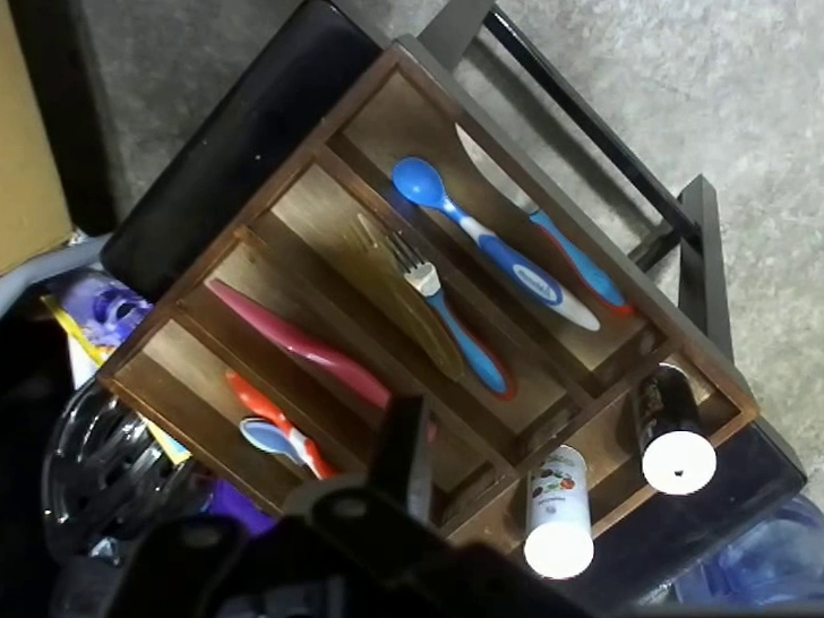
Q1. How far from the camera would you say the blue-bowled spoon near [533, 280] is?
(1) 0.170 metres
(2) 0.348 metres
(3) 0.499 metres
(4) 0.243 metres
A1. (3) 0.499 metres

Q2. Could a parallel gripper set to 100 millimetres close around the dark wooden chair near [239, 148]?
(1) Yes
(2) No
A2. (1) Yes

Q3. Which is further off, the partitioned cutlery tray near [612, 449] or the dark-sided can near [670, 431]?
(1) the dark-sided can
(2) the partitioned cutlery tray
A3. (2) the partitioned cutlery tray

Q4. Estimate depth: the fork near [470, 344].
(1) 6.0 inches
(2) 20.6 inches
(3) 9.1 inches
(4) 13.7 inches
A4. (2) 20.6 inches

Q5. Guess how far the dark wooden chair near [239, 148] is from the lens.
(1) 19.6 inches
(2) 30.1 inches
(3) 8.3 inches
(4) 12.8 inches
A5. (1) 19.6 inches

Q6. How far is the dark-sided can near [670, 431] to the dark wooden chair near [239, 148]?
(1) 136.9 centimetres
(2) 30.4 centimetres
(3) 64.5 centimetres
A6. (2) 30.4 centimetres

